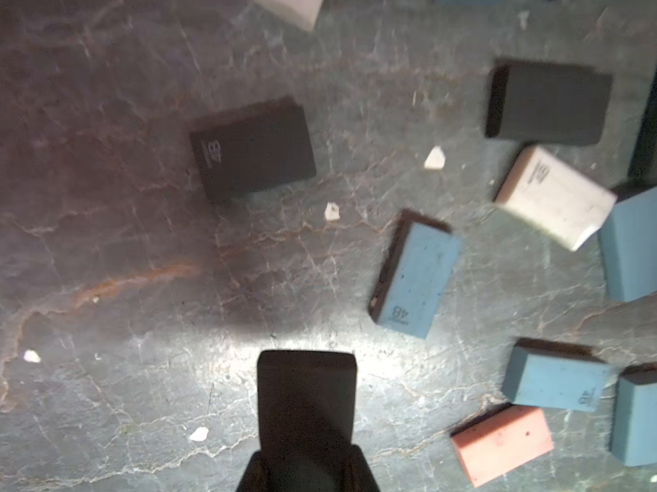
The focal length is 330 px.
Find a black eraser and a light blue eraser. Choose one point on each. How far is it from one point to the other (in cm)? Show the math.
Black eraser: at (550, 100), depth ≈ 12.9 cm
Light blue eraser: at (647, 391), depth ≈ 16.2 cm
Offset across the image ≈ 13.9 cm
Depth offset = 16.2 − 12.9 = 3.3 cm
Distance = √(offset across the image² + depth offset²) = √(13.9² + 3.3²) = 14.3 cm
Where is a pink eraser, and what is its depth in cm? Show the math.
Position in the image: (511, 437)
Opposite edges: (462, 463), (546, 421)
Size in pixels = √((546 − 462)² + (463 − 421)²) = 94 px
True size ≈ 4.5 cm
Depth = focal length × true size / size in pixels = 330 × 4.5 / 94 = 15.8 cm
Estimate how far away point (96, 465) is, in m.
0.16
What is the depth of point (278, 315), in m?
0.15
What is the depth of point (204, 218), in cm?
13.7
